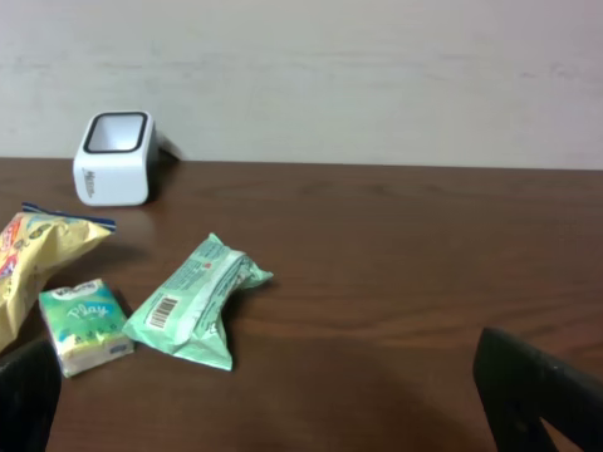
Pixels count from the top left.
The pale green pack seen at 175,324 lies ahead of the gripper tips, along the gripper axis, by 16.3 centimetres.
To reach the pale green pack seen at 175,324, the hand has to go left.
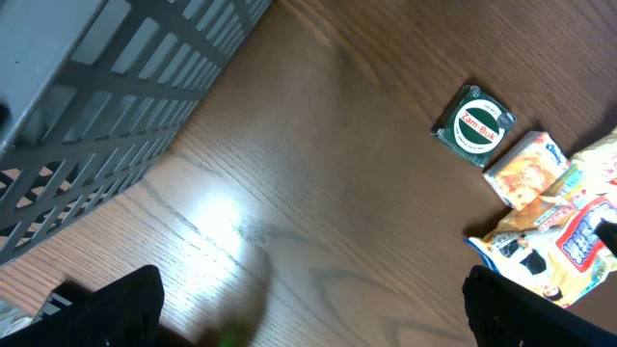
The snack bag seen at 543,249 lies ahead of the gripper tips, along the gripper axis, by 18.7 centimetres.
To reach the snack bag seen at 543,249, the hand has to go right.
